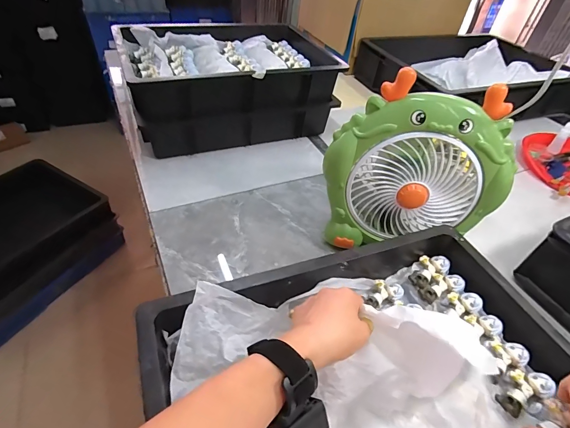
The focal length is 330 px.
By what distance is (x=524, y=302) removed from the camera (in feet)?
1.36

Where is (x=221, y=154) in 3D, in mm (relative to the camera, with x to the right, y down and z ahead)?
(-131, -124, 679)

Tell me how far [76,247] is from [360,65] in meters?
1.41

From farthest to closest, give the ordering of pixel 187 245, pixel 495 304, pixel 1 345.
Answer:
pixel 1 345
pixel 187 245
pixel 495 304

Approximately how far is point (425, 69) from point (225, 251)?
98.3 cm

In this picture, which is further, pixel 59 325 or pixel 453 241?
pixel 59 325

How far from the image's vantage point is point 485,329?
1.387ft

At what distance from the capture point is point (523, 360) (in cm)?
39.1

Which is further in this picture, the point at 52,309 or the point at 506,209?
the point at 52,309

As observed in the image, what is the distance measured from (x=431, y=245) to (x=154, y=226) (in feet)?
1.46

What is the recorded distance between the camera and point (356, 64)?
41.50 inches

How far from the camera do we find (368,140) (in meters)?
0.43

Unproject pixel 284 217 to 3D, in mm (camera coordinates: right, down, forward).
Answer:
(-1, 6, 590)

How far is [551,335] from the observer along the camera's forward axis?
38.8cm

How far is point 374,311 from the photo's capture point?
355 millimetres

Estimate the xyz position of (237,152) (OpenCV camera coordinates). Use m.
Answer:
(-0.101, -0.132, 0.697)

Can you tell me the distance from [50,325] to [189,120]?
144.1cm

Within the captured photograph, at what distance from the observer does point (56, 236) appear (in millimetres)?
1388

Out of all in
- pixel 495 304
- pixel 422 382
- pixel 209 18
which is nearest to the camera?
pixel 422 382

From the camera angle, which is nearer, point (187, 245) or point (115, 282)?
point (187, 245)

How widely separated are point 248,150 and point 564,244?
0.57 m

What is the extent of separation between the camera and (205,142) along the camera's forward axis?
0.67m
